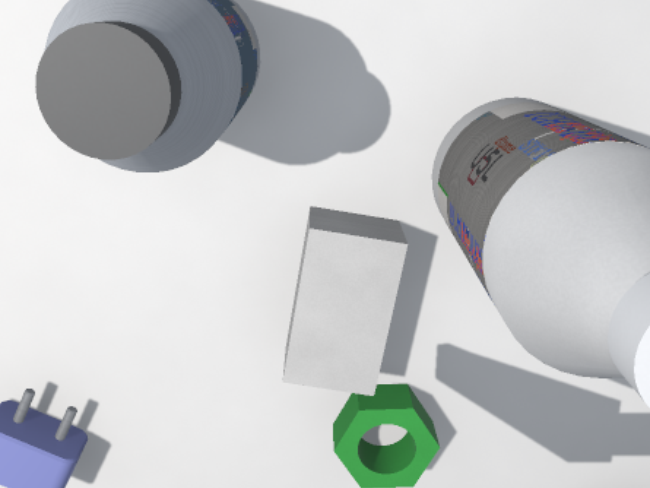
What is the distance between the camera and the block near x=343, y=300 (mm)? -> 265 millimetres.
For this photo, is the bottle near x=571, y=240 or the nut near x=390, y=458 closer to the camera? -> The bottle.
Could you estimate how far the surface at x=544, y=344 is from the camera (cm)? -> 17.6 centimetres.
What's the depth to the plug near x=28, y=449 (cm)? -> 29.1 centimetres.
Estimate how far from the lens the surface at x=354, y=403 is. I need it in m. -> 0.301 metres.
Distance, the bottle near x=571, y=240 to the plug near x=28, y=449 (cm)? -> 23.7 centimetres.
